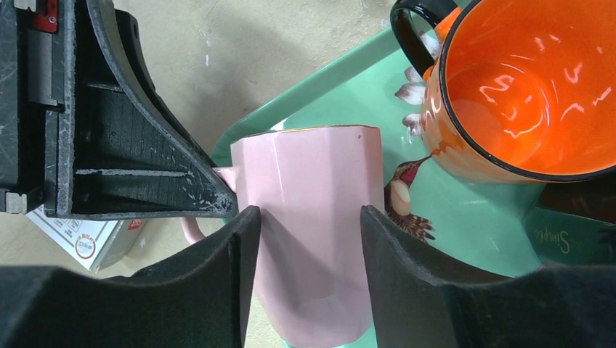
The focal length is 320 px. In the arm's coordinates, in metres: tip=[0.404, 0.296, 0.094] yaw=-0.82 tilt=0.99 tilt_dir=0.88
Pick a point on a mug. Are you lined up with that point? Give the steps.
Mug: pixel (519, 119)
Spot straight below the gripper: (310, 211)
Gap right in the image: about 0.123 m
Gap up in the image: about 0.057 m
Image right, in the arm's axes = (cos(yaw), sin(yaw)) = (cos(-0.82), sin(-0.82)) = (0.682, -0.731)
Image up, in the arm's axes = (-sin(yaw), cos(yaw)) = (0.731, 0.682)
Move = gap right * image right + gap up * image up = 0.123 * (0.682, -0.731) + 0.057 * (0.731, 0.682) = (0.126, -0.051) m
Target = tip + move = (0.404, 0.296) + (0.126, -0.051) = (0.530, 0.245) m
Distance to move = sqrt(0.126^2 + (-0.051)^2) = 0.136 m
Lined up (within 0.02 m)? 0.136 >= 0.02, so no
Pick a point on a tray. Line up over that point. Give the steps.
Tray: pixel (473, 212)
Spot straight below the gripper: (310, 211)
Gap right in the image: about 0.095 m
Gap up in the image: about -0.002 m
Image right, in the arm's axes = (cos(yaw), sin(yaw)) = (cos(-0.82), sin(-0.82)) = (0.682, -0.731)
Image up, in the arm's axes = (-sin(yaw), cos(yaw)) = (0.731, 0.682)
Move = gap right * image right + gap up * image up = 0.095 * (0.682, -0.731) + (-0.002) * (0.731, 0.682) = (0.063, -0.071) m
Target = tip + move = (0.404, 0.296) + (0.063, -0.071) = (0.467, 0.225) m
Distance to move = sqrt(0.063^2 + (-0.071)^2) = 0.095 m
Lined up before moving (within 0.02 m)? 0.095 >= 0.02, so no
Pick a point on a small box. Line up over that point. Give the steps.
Small box: pixel (96, 242)
Spot straight below the gripper: (310, 211)
Gap right in the image: about -0.163 m
Gap up in the image: about -0.023 m
Image right, in the arm's axes = (cos(yaw), sin(yaw)) = (cos(-0.82), sin(-0.82)) = (0.682, -0.731)
Image up, in the arm's axes = (-sin(yaw), cos(yaw)) = (0.731, 0.682)
Move = gap right * image right + gap up * image up = -0.163 * (0.682, -0.731) + (-0.023) * (0.731, 0.682) = (-0.128, 0.103) m
Target = tip + move = (0.404, 0.296) + (-0.128, 0.103) = (0.276, 0.399) m
Distance to move = sqrt((-0.128)^2 + 0.103^2) = 0.164 m
Lined up before moving (within 0.02 m)? 0.164 >= 0.02, so no
